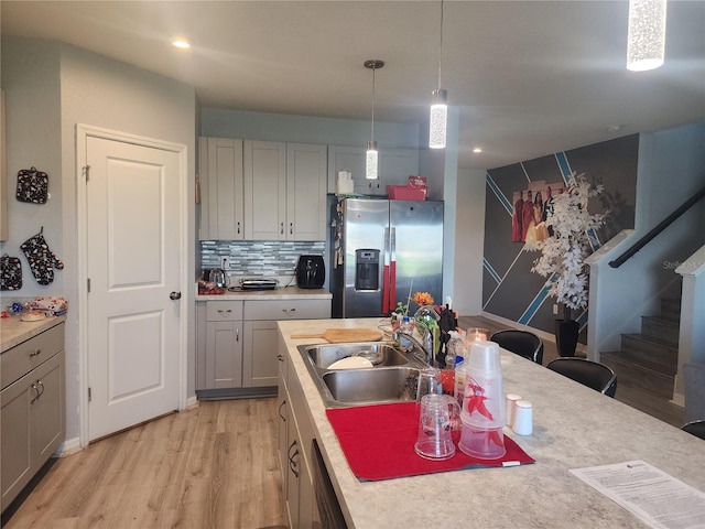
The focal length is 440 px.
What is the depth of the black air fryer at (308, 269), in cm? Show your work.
Edge pixels: (310, 254), (310, 289)
Actual span ≈ 33.8 cm
Span in pixels = 289 - 254 = 35 px
Distance = focal length × actual span / span in pixels = 440 × 33.8 / 35 = 424.9 cm
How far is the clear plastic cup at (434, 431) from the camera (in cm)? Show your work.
Edge pixels: (434, 393), (434, 460)
Actual span ≈ 17.0 cm
Span in pixels = 460 - 393 = 67 px
Distance = focal length × actual span / span in pixels = 440 × 17.0 / 67 = 111.6 cm
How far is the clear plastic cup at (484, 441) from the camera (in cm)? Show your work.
Edge pixels: (458, 442), (504, 442)
Actual span ≈ 11.6 cm
Span in pixels = 504 - 458 = 46 px
Distance = focal length × actual span / span in pixels = 440 × 11.6 / 46 = 111.0 cm
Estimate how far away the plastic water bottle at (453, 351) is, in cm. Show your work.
Edge pixels: (456, 331), (452, 368)
Actual span ≈ 15.1 cm
Span in pixels = √((456 - 452)² + (368 - 331)²) = 37 px
Distance = focal length × actual span / span in pixels = 440 × 15.1 / 37 = 179.6 cm
